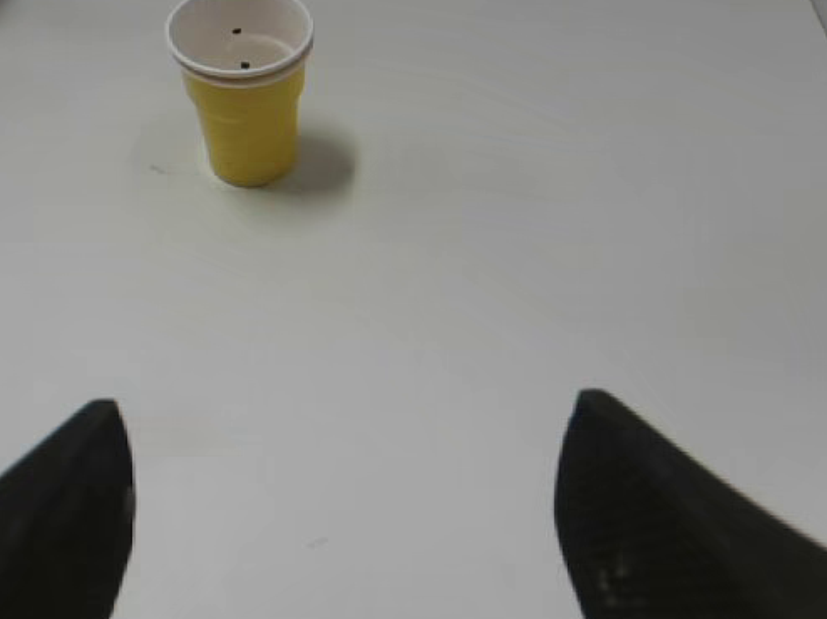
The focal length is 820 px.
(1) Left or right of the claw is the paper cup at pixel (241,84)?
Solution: left
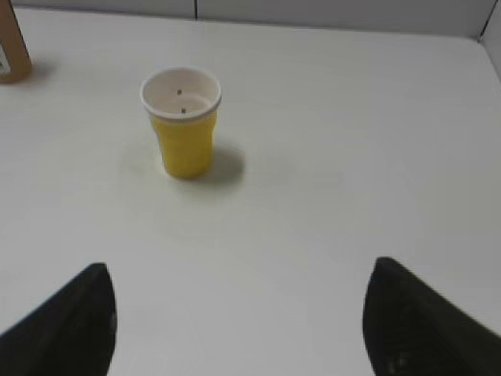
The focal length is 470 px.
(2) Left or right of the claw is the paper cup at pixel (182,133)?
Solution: left
